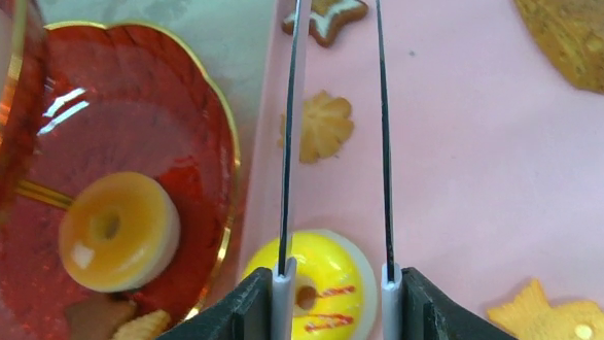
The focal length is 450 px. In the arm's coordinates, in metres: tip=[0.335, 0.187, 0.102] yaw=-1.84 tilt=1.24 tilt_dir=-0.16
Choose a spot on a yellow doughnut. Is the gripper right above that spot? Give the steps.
Yellow doughnut: pixel (121, 225)
Spot straight below the gripper: (381, 307)
Offset right in the image ≈ -0.134 m
Offset up in the image ≈ 0.047 m
Image right, in the arm's axes = (cos(yaw), sin(yaw)) = (cos(-1.84), sin(-1.84)) = (-0.266, -0.964)
Image up, in the arm's axes = (-sin(yaw), cos(yaw)) = (0.964, -0.266)
Move = offset right × image right + offset up × image up = -0.134 × (-0.266, -0.964) + 0.047 × (0.964, -0.266) = (0.081, 0.117) m
New position = tip + move = (0.335, 0.187) + (0.081, 0.117) = (0.416, 0.304) m
Distance to move = √(0.081² + 0.117²) = 0.142 m
Lined up (within 0.02 m)? 0.142 ≥ 0.02, so no
